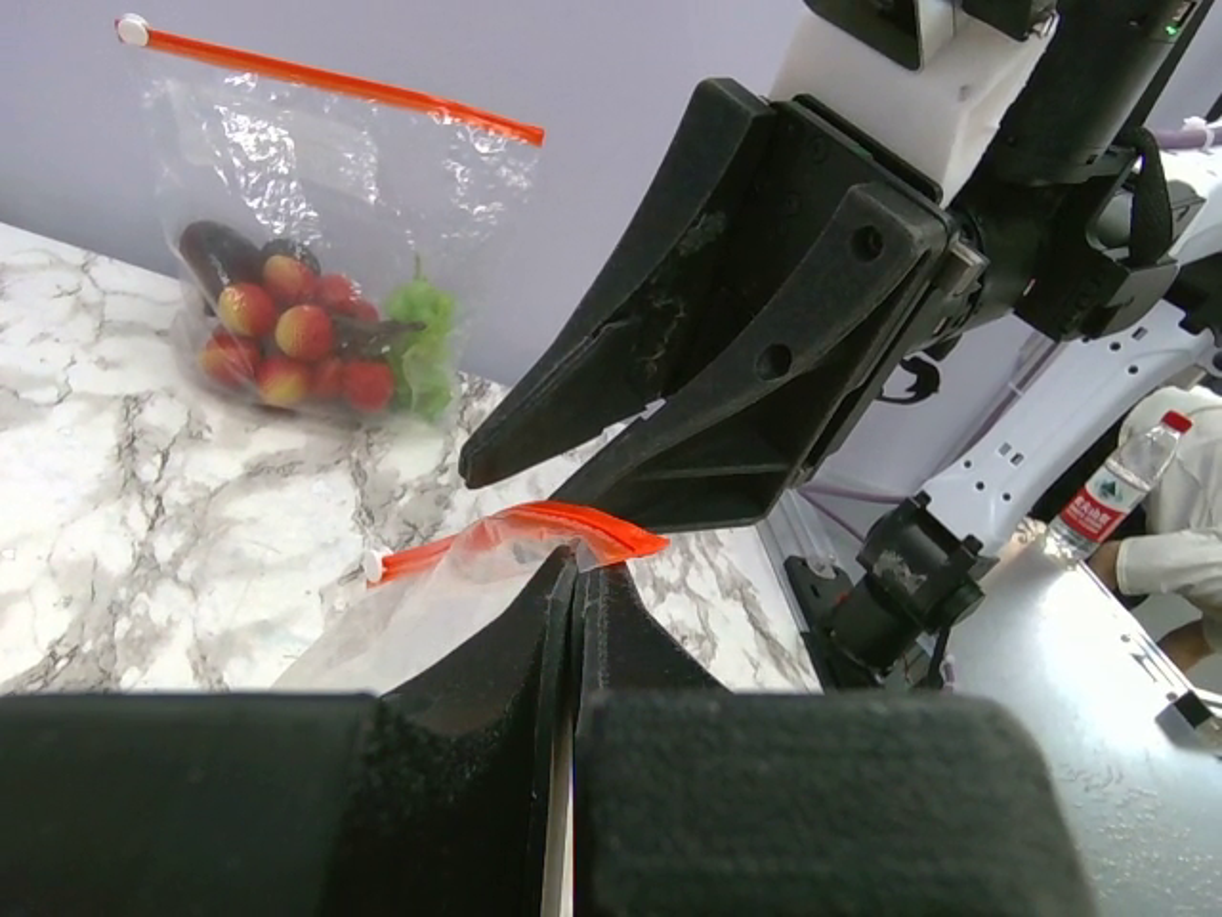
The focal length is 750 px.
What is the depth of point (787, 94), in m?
0.194
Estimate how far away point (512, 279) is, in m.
0.704
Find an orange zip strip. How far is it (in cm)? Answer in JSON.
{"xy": [167, 42], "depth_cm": 45.8}
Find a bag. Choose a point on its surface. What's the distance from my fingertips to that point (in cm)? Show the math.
Where the fingertips would meet: at (581, 562), depth ≈ 14.9 cm
Bag: at (337, 205), depth ≈ 51.7 cm
Ahead = object depth − fingertip depth = 51.7 − 14.9 = 36.8 cm
Right of the fingertips ≈ -18.8 cm
Down from the fingertips ≈ -20.1 cm
Total distance = √(ahead² + right² + down²) = √(36.8² + (-18.8)² + (-20.1)²) = 46.0 cm
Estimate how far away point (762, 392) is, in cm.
18.0
